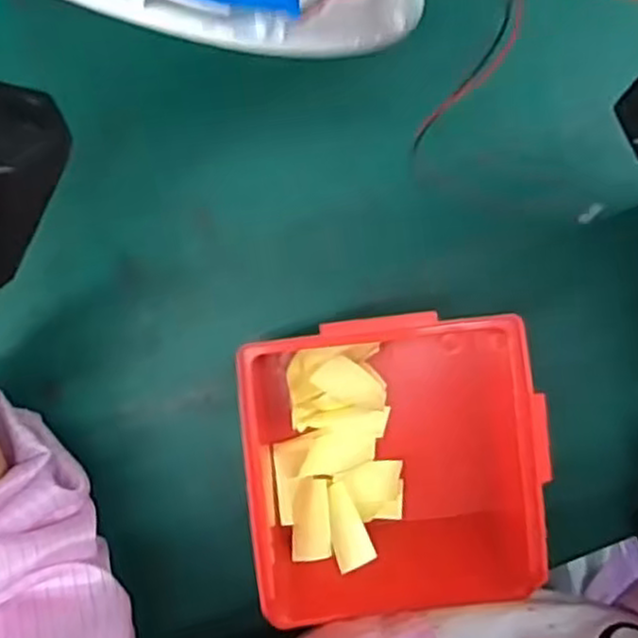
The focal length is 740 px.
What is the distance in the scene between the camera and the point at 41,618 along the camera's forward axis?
273mm

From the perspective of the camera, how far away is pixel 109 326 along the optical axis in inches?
14.54

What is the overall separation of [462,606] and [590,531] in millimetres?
90

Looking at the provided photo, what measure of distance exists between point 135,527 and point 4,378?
9.7 centimetres

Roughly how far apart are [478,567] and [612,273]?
6.12 inches

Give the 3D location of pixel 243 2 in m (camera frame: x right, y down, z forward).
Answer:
(-0.017, -0.072, 0.174)

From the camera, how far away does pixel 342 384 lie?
35.0cm

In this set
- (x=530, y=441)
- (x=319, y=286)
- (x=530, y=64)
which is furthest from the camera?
(x=319, y=286)

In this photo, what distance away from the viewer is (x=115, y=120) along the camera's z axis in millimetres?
361

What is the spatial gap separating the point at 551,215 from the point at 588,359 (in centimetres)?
7.4

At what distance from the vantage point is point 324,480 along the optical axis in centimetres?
36.1

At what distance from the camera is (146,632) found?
14.49 inches

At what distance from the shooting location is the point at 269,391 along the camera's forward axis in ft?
1.209

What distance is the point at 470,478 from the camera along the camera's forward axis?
0.363 m

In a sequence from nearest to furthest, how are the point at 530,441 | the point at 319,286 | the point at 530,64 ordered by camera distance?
the point at 530,441, the point at 530,64, the point at 319,286

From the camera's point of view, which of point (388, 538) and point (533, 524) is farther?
point (388, 538)

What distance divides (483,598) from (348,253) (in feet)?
0.588

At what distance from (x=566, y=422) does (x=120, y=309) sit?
0.767ft

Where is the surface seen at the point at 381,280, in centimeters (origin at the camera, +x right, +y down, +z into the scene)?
(3.2, -2.0, 38.4)

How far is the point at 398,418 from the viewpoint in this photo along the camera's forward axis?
375mm

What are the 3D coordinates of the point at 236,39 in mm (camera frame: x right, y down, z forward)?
(-20, -67, 183)

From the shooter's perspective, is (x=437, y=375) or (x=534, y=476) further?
(x=437, y=375)
